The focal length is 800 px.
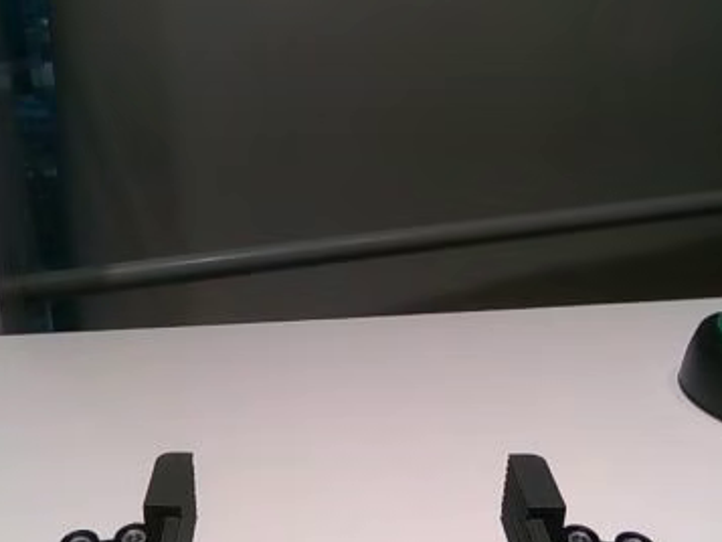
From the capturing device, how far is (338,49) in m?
0.860

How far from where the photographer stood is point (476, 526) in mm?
305

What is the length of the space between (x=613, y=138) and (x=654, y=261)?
19.7 cm

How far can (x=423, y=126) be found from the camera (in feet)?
3.021

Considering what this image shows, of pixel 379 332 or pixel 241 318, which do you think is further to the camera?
pixel 241 318

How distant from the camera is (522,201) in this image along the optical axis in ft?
3.265

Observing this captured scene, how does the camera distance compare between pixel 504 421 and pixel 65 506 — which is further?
pixel 504 421

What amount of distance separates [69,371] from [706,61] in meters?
0.876

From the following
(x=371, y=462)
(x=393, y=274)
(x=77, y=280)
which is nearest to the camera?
(x=371, y=462)

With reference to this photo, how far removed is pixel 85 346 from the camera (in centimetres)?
44.7

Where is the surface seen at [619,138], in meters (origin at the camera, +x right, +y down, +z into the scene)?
(0.319, -0.164, 1.001)

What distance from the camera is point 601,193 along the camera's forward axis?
3.355 ft

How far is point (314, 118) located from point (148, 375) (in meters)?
0.521

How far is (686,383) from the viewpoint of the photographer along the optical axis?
15.53 inches

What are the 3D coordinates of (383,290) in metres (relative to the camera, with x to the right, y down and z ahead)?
(0.026, 0.024, 0.993)

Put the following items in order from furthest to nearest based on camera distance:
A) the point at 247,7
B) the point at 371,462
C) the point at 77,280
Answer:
1. the point at 247,7
2. the point at 77,280
3. the point at 371,462

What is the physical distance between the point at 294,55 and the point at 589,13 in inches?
13.80

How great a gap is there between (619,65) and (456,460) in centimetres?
74.9

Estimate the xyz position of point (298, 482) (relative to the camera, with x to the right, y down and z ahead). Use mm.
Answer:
(-26, 88, 330)

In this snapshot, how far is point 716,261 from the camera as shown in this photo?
112.3cm

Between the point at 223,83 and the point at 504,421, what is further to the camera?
the point at 223,83

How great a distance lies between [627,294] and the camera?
1.099 metres

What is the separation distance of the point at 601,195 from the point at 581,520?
2.540 ft
